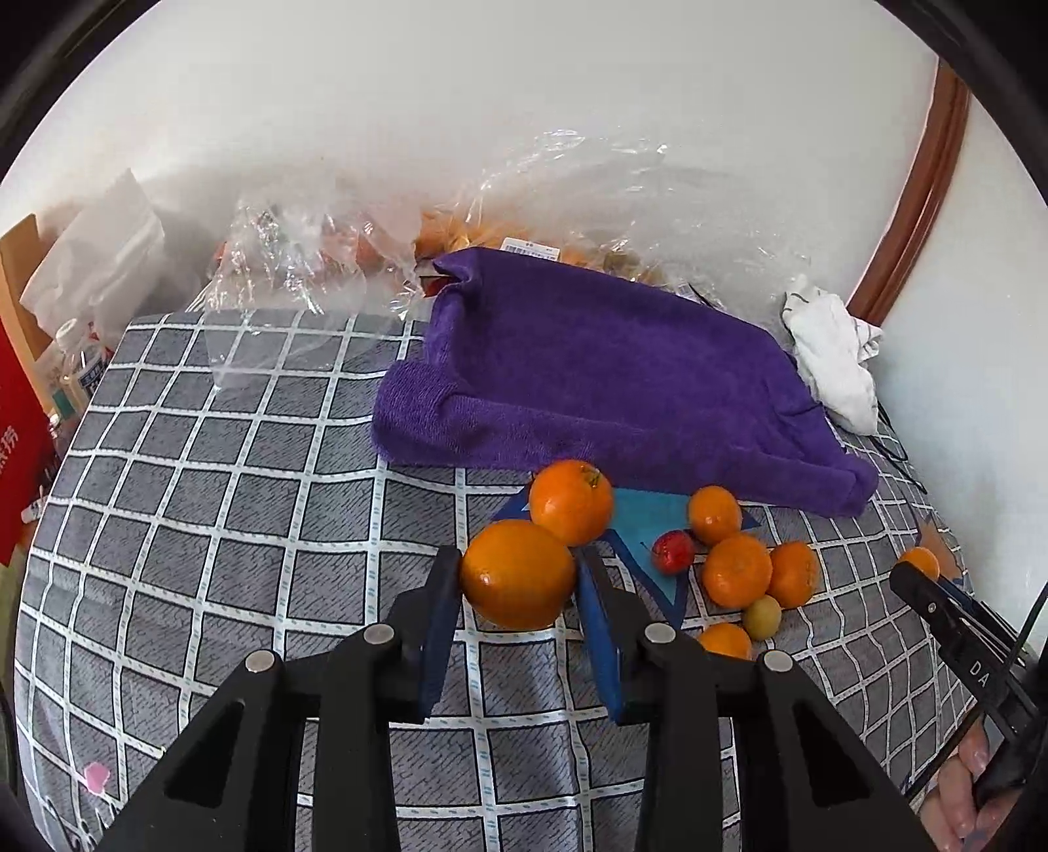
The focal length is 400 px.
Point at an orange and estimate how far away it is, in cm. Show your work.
Location: (515, 572)
Endpoints: (468, 547), (565, 602)
Size in the image = sqrt((565 - 468)^2 + (602 - 547)^2) = 112 px
True size ≈ 3.1 cm
Distance from the camera = focal length * true size / size in the image = 400 * 3.1 / 112 = 11.1 cm
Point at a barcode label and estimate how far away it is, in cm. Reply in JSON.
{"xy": [522, 246], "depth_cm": 36.2}
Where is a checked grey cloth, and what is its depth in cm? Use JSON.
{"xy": [209, 525], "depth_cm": 15.7}
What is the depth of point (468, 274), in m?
0.265
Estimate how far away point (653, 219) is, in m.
0.390
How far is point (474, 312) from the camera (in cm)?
28.2
